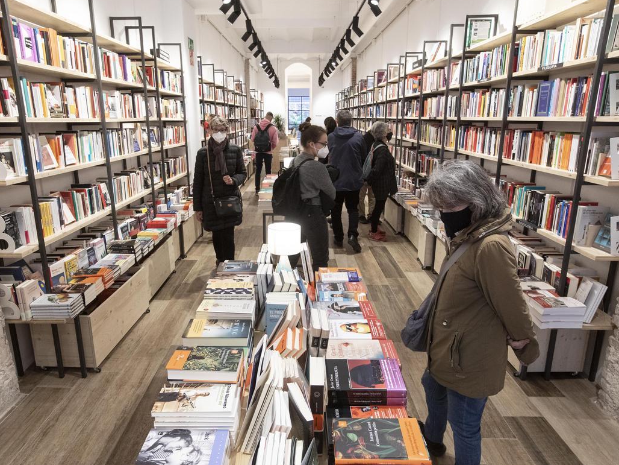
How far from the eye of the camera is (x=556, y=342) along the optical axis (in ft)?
10.2

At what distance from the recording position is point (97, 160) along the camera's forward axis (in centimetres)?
376

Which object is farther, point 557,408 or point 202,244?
point 202,244

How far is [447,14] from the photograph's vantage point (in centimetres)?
608

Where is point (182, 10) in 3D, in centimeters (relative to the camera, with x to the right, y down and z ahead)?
(-188, -328, 630)

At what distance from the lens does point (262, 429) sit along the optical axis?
1628 millimetres

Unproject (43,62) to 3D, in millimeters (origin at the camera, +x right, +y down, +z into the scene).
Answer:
(-1895, -1208, 2976)

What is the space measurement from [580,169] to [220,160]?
9.50 feet

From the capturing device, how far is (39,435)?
8.22 feet

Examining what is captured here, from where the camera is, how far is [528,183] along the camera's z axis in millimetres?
3889

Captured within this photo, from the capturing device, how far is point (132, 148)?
4628 mm

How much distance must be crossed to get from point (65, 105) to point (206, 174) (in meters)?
1.33

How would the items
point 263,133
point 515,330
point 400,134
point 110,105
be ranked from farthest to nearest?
point 263,133, point 400,134, point 110,105, point 515,330

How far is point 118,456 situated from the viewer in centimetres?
236

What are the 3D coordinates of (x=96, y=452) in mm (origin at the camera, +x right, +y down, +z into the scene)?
(-1216, 1248, 2395)

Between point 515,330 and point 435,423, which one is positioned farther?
point 435,423

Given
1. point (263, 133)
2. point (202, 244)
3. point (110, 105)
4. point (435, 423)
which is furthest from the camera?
point (263, 133)

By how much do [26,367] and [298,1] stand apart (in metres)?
9.55

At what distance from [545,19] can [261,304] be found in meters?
2.88

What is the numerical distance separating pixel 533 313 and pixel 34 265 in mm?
3504

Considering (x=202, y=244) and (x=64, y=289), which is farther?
(x=202, y=244)

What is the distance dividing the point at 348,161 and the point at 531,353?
4.08 metres

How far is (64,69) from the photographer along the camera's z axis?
10.4 feet
